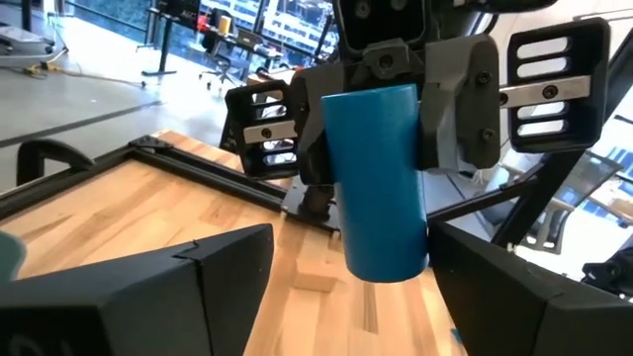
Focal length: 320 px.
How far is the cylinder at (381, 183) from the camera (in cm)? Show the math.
True span ~ 6.0 cm
Edge pixels: (368, 90), (396, 281)
Span in the image = sqrt((396 - 368)**2 + (281 - 90)**2) = 193 px
Depth = focal length * true span / span in the image = 320 * 6.0 / 193 = 9.9 cm
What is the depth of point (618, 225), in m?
2.945
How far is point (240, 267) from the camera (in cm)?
7.9
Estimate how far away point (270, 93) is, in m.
0.186
